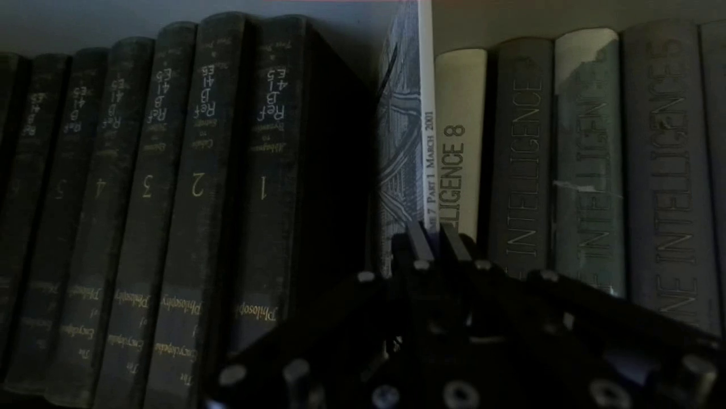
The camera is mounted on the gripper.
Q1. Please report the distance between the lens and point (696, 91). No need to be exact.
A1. 24 cm, roughly.

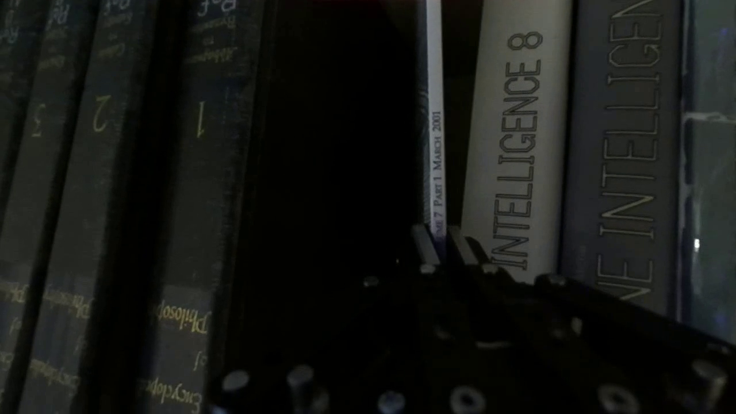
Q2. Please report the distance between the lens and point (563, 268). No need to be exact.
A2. 17 cm, roughly.

